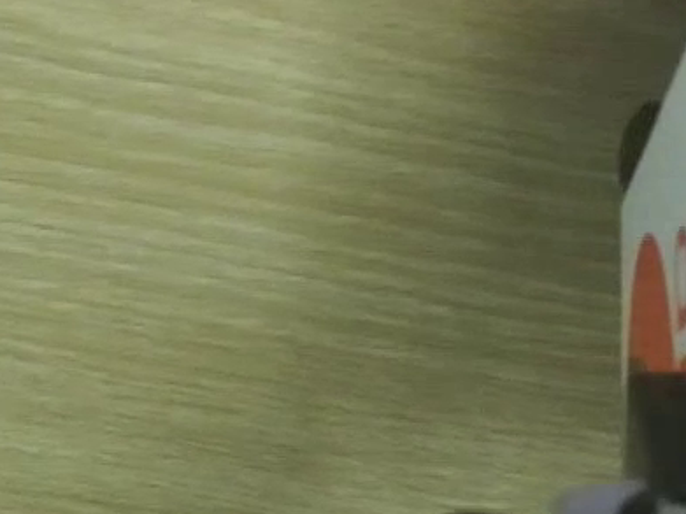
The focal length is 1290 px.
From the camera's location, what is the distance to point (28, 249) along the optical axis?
324 mm

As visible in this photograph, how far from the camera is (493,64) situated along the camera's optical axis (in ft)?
0.979

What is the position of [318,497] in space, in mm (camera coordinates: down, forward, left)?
(58, 313, 6)

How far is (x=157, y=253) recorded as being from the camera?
0.318 metres

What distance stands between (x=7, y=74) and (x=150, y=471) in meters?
0.101

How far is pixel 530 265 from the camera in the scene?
0.300m

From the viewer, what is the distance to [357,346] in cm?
30.9

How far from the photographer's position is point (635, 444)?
0.153 meters

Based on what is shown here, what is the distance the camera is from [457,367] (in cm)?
30.5

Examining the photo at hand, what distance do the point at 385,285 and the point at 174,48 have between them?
75 mm

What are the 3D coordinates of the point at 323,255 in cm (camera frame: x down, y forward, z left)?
(0.0, 30.9, 0.4)

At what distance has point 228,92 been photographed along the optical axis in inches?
12.27

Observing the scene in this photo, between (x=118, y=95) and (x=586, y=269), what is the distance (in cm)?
11.9

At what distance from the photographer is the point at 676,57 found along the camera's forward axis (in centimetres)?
29.0

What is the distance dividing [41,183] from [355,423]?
9.5cm

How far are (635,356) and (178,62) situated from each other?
0.503 feet

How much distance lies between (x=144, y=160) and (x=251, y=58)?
0.036 metres

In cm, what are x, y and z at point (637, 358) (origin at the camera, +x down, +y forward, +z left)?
(1.6, 20.2, -4.7)
